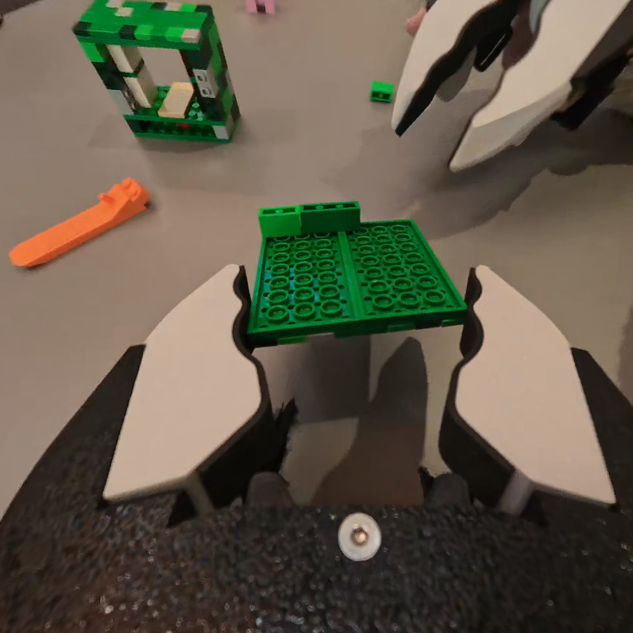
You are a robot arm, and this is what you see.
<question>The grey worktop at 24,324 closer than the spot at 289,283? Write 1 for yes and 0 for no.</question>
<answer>0</answer>
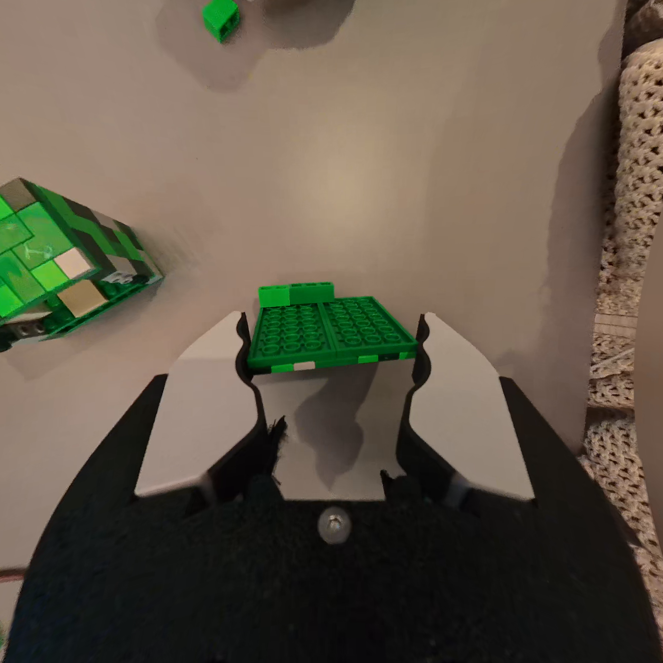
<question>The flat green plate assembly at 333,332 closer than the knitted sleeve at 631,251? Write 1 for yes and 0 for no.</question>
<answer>1</answer>
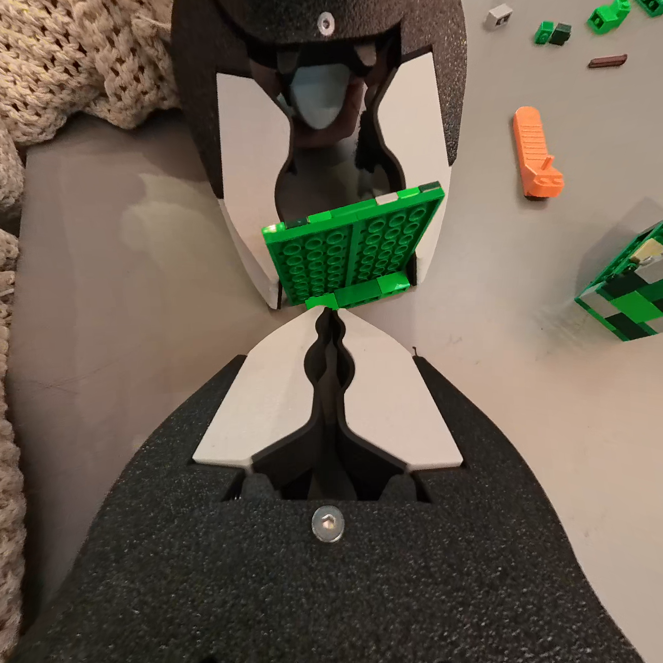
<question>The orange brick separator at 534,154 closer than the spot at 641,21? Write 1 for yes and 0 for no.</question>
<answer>1</answer>
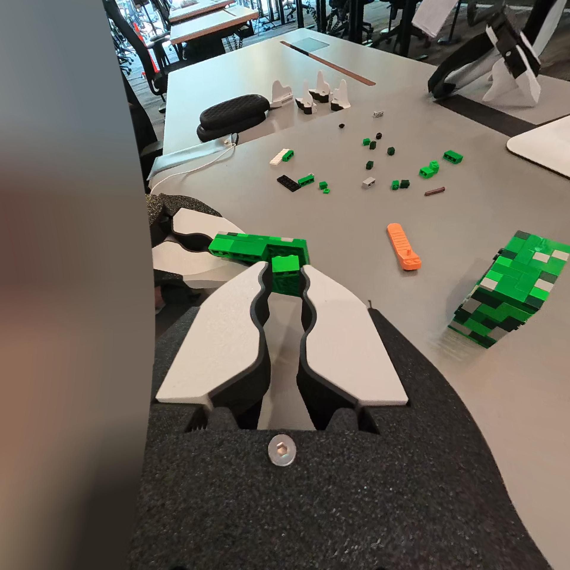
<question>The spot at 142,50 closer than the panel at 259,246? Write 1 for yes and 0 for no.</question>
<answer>0</answer>
